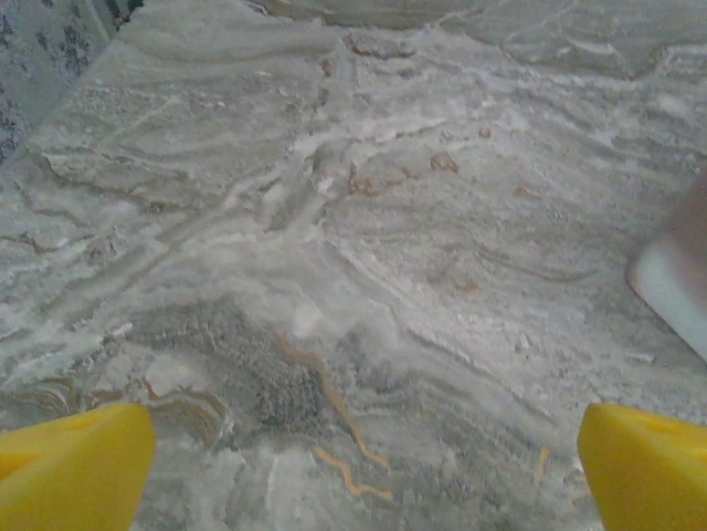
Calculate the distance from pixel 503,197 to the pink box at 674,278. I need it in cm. 7.8
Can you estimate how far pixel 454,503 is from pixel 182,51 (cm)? 31.9
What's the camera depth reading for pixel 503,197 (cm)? 20.6
